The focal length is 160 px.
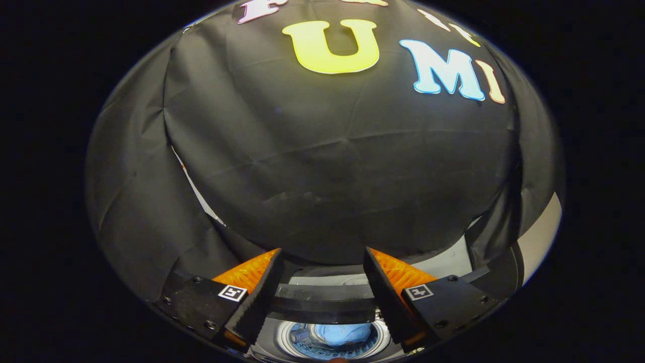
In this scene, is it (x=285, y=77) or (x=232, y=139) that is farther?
(x=232, y=139)

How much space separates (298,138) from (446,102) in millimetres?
618

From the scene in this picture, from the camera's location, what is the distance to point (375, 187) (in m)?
0.66

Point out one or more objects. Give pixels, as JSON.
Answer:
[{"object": "washing machine", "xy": [282, 343]}]

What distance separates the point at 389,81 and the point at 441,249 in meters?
1.18

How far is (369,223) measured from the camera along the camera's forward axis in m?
0.76

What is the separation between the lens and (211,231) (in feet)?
1.73

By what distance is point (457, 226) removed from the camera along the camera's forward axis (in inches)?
31.14

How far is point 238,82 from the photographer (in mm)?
371

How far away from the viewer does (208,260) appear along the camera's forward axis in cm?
48.6

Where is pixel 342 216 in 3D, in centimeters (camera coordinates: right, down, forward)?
(7.1, 14.4, 72.2)

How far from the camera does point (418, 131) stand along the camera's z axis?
0.53m

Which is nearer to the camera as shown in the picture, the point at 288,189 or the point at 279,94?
the point at 279,94

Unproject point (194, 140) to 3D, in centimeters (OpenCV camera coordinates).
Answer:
(-46.3, -19.0, 41.6)

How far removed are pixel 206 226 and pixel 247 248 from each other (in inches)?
9.40

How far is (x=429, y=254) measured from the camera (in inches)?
34.81

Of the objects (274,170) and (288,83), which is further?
(274,170)

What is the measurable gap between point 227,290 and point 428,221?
94.0 centimetres
